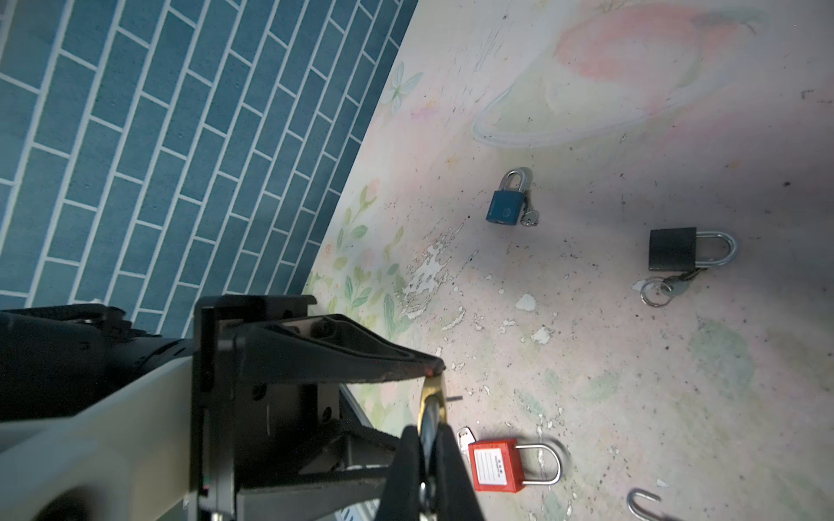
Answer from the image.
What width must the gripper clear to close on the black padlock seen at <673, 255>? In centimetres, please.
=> Approximately 3.0 centimetres.
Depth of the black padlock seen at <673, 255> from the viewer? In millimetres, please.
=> Approximately 228 millimetres.
